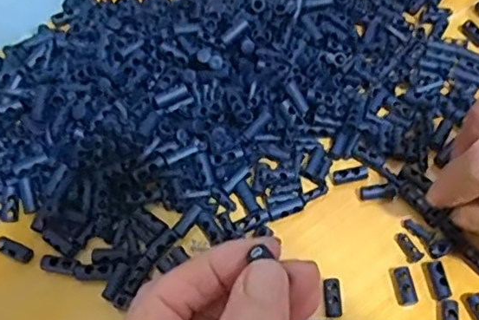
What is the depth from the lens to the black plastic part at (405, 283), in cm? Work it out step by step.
Edges: (397, 266), (408, 305)
True size across the line of sight ≈ 2.0 cm
Size in the image = √((408 − 397)² + (305 − 266)²) = 41 px
Focal length ≈ 570 px
Distance = focal length × true size / size in the image = 570 × 2.0 / 41 = 27.8 cm
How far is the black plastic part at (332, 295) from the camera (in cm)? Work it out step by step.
Edges: (331, 278), (334, 318)
True size across the line of sight ≈ 2.0 cm
Size in the image = √((334 − 331)² + (318 − 278)²) = 40 px
Distance = focal length × true size / size in the image = 570 × 2.0 / 40 = 28.5 cm
